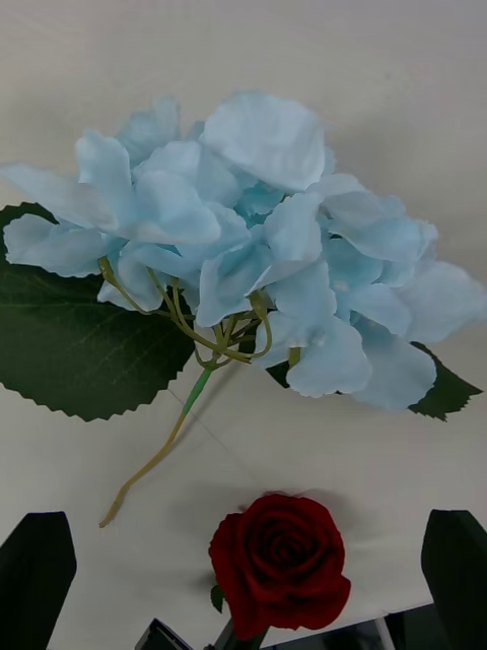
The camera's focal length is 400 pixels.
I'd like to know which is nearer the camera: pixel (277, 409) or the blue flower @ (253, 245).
The blue flower @ (253, 245)

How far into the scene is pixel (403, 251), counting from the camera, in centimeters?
13.2 centimeters

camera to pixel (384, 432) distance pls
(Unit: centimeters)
24.1 centimeters

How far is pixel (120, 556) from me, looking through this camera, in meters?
0.331 meters

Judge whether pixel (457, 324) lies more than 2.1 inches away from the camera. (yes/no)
Yes

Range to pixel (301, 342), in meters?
0.127 meters

